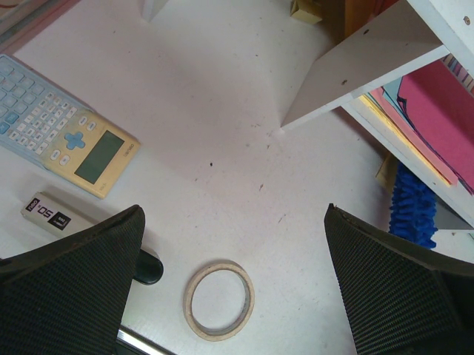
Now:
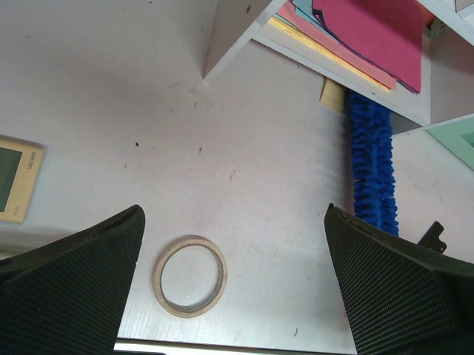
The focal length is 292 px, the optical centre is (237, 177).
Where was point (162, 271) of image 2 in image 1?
[197, 285]
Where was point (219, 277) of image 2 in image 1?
[244, 310]
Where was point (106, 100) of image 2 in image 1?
[199, 120]
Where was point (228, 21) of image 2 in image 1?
[319, 87]
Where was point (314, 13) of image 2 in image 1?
[398, 100]
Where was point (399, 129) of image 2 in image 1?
[446, 226]
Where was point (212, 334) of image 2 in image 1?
out of view
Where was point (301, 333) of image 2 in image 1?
out of view
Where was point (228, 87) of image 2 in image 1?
[299, 141]
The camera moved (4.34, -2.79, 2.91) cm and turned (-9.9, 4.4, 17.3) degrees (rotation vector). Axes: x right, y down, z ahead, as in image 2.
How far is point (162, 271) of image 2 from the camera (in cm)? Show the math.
Same point in image 1: (197, 285)
Lens distortion: small
Without the rotation = (197, 285) rotated by (9.9, -4.4, -17.3) degrees = (202, 242)
Disparity in x = 202 - 162 = 40 px
Pixels from centre = 202 - 237 = -35 px
Depth = (focal length * move right - pixels from centre * move ahead) / disparity = (292 * 4.34 - (-35) * 2.91) / 40 = (1267.28 - (-101.85)) / 40 = 1369.13 / 40 = 34.2 cm
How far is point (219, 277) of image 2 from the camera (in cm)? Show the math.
Same point in image 1: (244, 310)
Lens distortion: small
Without the rotation = (244, 310) rotated by (9.9, -4.4, -17.3) degrees = (252, 249)
Disparity in x = 252 - 219 = 33 px
Pixels from centre = 252 - 237 = 15 px
Depth = (focal length * move right - pixels from centre * move ahead) / disparity = (292 * 4.34 - 15 * 2.91) / 33 = (1267.28 - 43.65) / 33 = 1223.63 / 33 = 37.1 cm
